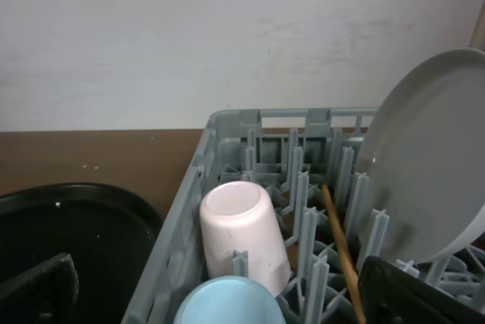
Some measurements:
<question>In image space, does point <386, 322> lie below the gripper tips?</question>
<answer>Yes.</answer>
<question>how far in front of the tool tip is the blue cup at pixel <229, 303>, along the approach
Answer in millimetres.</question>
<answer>The fingertips would draw level with the blue cup at pixel <229, 303> after a forward move of 37 millimetres.</answer>
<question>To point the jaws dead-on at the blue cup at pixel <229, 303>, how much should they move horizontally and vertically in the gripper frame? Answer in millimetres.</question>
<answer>Aligning the claw with the blue cup at pixel <229, 303> in the gripper's frame takes 9 millimetres right and 61 millimetres down.</answer>
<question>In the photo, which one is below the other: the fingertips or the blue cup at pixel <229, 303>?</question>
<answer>In the photo, the blue cup at pixel <229, 303> is below the fingertips.</answer>
